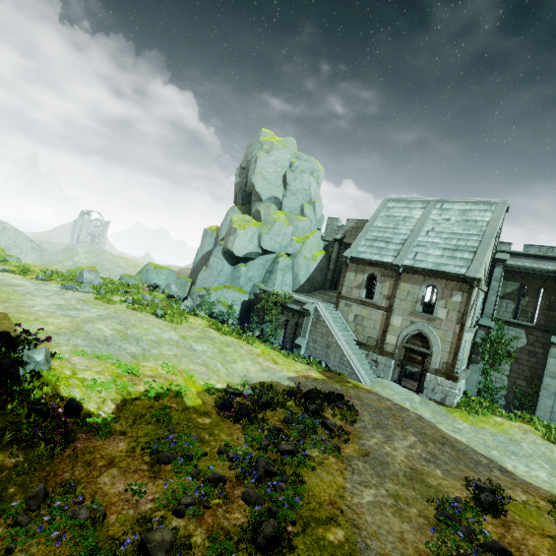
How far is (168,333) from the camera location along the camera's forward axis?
16.6m

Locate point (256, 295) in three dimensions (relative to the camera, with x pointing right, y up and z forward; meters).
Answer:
(-1.78, -1.42, 25.95)

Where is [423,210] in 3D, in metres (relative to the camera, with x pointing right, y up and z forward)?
(11.03, 5.18, 23.73)

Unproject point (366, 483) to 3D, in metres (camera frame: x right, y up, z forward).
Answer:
(2.56, -5.94, 9.34)

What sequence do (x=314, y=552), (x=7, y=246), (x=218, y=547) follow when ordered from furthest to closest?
(x=7, y=246)
(x=314, y=552)
(x=218, y=547)

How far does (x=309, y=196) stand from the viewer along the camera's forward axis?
31.1 m

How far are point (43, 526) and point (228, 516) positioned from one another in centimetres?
341

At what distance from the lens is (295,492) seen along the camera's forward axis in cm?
811

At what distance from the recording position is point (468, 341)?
67.1 ft

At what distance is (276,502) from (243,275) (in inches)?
837

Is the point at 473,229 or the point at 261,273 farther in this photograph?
the point at 261,273

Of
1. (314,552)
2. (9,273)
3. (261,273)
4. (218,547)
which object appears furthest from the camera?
(261,273)

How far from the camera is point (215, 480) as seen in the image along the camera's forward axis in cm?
773

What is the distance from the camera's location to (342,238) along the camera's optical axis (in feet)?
96.5

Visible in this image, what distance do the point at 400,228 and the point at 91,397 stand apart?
2149 cm

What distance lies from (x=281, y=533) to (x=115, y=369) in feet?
24.1

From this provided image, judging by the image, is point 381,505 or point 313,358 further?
point 313,358

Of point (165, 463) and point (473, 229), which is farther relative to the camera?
point (473, 229)

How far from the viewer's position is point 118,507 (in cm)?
653

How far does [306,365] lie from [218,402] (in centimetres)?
901

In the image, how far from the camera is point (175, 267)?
70535 mm

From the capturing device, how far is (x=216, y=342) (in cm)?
1774

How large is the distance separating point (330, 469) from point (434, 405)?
11.2 meters
